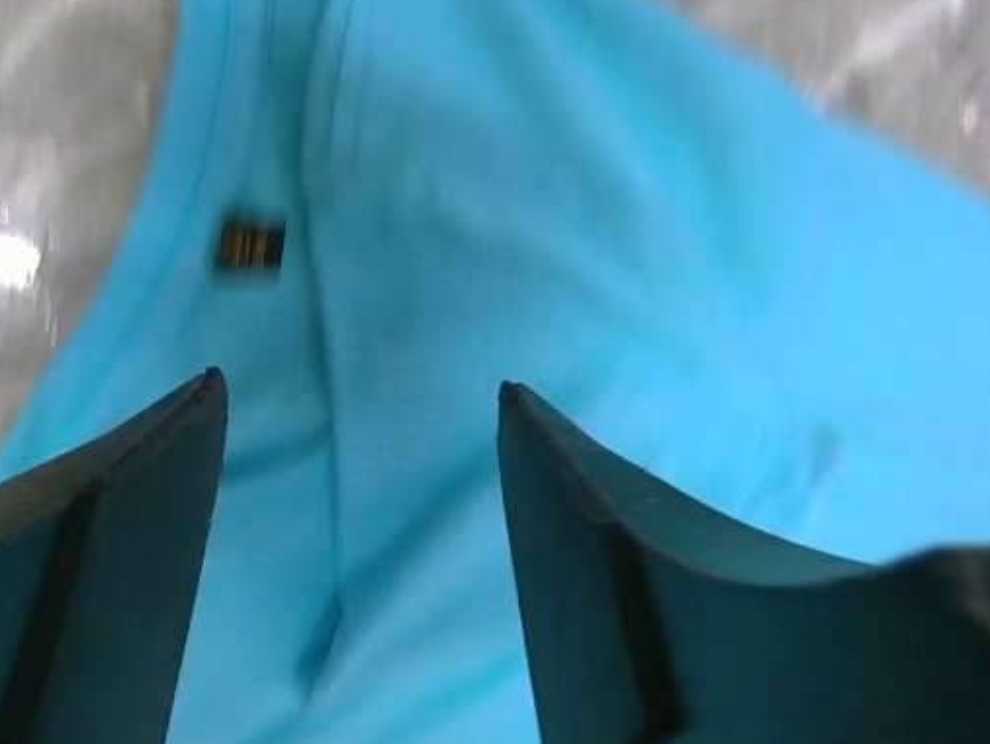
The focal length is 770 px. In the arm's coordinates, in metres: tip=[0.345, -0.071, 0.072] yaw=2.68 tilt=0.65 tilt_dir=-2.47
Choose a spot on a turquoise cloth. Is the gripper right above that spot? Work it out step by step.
Turquoise cloth: pixel (531, 181)
Going straight down, the gripper lands at: (302, 310)
Error right in the picture: about 0.060 m
Error up in the picture: about 0.033 m
Picture right, in the arm's axes = (cos(yaw), sin(yaw)) = (cos(2.68), sin(2.68)) = (-0.895, 0.445)
Picture up, in the arm's axes = (-sin(yaw), cos(yaw)) = (-0.445, -0.895)
Move = error right * picture right + error up * picture up = 0.060 * (-0.895, 0.445) + 0.033 * (-0.445, -0.895) = (-0.068, -0.003) m
Goal = tip + move = (0.345, -0.071) + (-0.068, -0.003) = (0.277, -0.074) m
Length of the move = sqrt((-0.068)^2 + (-0.003)^2) = 0.068 m
Lined up (within 0.02 m)? 0.068 >= 0.02, so no
